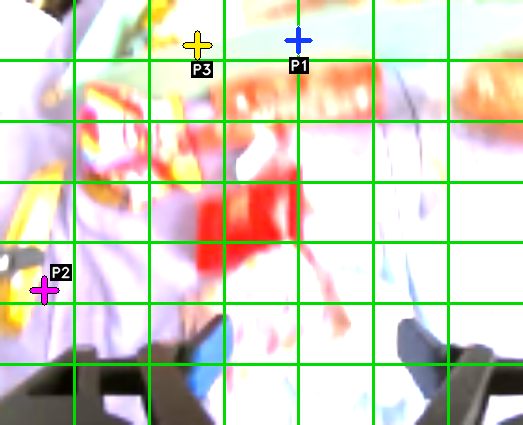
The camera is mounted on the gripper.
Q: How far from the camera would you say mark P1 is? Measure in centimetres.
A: 23.7 centimeters.
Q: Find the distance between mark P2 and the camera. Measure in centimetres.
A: Approximately 26.3 centimeters.
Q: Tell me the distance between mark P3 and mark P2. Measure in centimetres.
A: Just about 21.0 centimeters.
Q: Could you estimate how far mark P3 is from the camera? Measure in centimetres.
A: Roughly 24.5 centimeters from the viewpoint.
